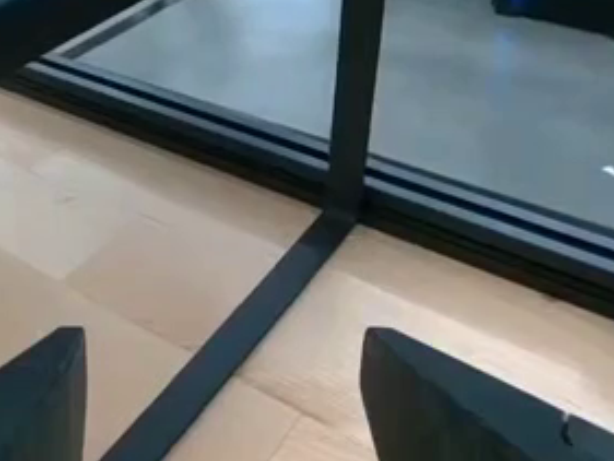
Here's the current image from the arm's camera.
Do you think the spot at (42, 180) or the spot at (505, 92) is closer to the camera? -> The spot at (42, 180)
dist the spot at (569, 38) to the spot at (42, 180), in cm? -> 219 centimetres
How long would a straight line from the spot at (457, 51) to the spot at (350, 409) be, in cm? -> 204 centimetres
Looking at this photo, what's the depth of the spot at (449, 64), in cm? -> 208 centimetres
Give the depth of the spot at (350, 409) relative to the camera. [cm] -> 24 centimetres
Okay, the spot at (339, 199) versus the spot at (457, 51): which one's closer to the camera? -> The spot at (339, 199)
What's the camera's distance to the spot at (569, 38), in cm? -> 225 centimetres
